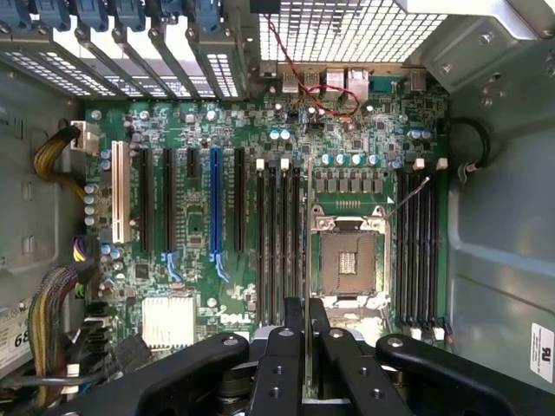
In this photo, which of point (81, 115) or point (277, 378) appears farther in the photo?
point (81, 115)

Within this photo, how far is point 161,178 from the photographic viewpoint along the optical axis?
0.988 ft

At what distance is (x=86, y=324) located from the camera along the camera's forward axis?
29.0 cm

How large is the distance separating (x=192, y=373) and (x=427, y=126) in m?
0.295

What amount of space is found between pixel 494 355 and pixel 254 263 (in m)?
0.197

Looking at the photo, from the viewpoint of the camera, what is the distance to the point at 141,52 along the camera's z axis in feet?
0.679

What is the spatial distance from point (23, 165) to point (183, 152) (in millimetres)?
116

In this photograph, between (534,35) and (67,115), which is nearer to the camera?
(534,35)

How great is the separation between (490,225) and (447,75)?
115 mm

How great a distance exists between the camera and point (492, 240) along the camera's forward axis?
0.823 feet

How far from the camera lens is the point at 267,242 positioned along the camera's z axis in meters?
0.304

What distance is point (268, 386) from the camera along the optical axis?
0.078 metres

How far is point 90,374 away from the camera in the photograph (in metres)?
0.237

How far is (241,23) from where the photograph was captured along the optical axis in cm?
20.6

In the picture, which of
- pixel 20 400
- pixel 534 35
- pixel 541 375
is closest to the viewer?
pixel 534 35

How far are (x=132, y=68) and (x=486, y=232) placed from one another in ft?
0.934

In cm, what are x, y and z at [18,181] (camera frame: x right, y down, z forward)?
(-17.6, -2.1, 23.0)

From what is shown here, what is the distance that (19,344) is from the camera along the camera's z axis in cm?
23.3

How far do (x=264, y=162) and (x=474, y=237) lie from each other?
0.605 feet

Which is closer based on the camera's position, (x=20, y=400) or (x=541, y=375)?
(x=541, y=375)

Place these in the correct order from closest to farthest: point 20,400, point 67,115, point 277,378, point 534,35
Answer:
point 277,378 → point 534,35 → point 20,400 → point 67,115

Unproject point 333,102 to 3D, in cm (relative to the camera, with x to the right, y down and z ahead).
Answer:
(5.0, -9.7, 30.4)

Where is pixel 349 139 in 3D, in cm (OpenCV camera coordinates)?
(6.5, -6.4, 30.5)
